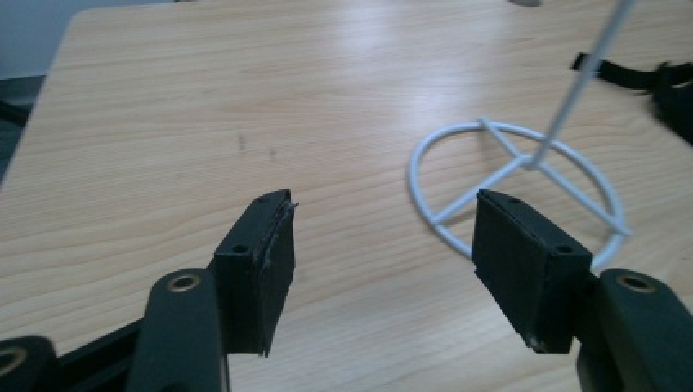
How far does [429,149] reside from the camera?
0.263 m

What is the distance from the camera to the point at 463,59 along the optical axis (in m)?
0.357

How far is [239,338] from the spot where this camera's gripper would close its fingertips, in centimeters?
5.6

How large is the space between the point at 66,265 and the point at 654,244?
0.340m

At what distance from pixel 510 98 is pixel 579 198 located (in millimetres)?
133

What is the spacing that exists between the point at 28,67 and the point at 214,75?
1286 mm

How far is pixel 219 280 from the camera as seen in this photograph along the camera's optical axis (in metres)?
0.071

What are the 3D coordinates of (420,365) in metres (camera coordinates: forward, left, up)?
(0.164, -0.034, -0.078)

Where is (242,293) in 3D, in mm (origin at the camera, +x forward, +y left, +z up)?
(71, 21, -19)

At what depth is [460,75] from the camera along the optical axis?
336mm

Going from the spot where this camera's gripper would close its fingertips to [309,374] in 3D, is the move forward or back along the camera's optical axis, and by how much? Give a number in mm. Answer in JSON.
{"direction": "forward", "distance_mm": 46}

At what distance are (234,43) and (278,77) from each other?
3.25 inches

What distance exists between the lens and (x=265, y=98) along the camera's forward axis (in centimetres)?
29.8

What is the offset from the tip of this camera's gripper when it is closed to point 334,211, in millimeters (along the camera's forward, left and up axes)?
(108, 17, -2)

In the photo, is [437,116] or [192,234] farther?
[437,116]

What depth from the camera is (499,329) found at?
0.577 feet

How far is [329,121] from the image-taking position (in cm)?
28.1

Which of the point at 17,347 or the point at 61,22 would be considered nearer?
the point at 17,347

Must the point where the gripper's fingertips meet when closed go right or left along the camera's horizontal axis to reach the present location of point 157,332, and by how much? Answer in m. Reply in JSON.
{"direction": "left", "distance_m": 0.039}

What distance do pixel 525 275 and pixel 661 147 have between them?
0.292m

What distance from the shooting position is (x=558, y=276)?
0.070 metres

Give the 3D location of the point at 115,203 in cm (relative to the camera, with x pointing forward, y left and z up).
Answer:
(22.0, 14.4, -0.4)

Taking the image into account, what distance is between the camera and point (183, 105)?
28.8 cm

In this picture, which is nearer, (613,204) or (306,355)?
(306,355)

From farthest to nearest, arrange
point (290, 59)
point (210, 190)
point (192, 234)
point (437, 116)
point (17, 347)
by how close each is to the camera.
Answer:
point (290, 59)
point (437, 116)
point (210, 190)
point (192, 234)
point (17, 347)

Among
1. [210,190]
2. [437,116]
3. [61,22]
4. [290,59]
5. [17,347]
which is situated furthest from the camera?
[61,22]

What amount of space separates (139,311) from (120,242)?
0.157ft
